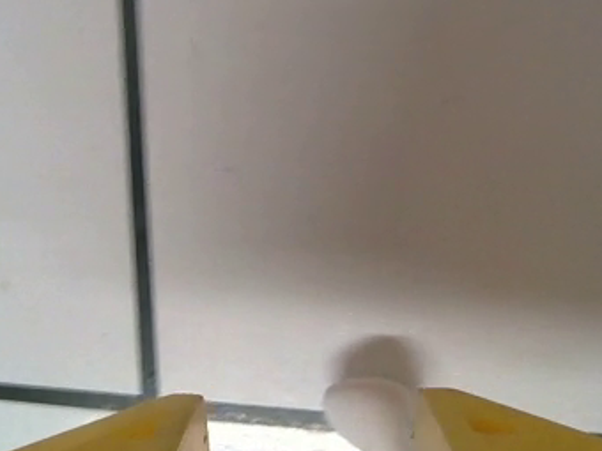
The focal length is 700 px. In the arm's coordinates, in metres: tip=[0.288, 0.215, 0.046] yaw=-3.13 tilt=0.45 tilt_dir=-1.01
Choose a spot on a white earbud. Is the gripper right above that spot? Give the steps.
White earbud: pixel (376, 446)
Going straight down, the gripper lands at: (357, 341)
Offset right in the image ~ 0.004 m
Offset up in the image ~ -0.018 m
Image right, in the arm's axes = (cos(yaw), sin(yaw)) = (cos(-3.13), sin(-3.13)) = (-1.000, -0.012)
Image up, in the arm's axes = (-sin(yaw), cos(yaw)) = (0.012, -1.000)
Move = offset right * image right + offset up * image up = 0.004 * (-1.000, -0.012) + (-0.018) * (0.012, -1.000) = (-0.004, 0.018) m
New position = tip + move = (0.288, 0.215) + (-0.004, 0.018) = (0.284, 0.233) m
Distance to move = sqrt((-0.004)**2 + 0.018**2) = 0.018 m
Lined up (within 0.02 m)? 0.018 < 0.02, so yes
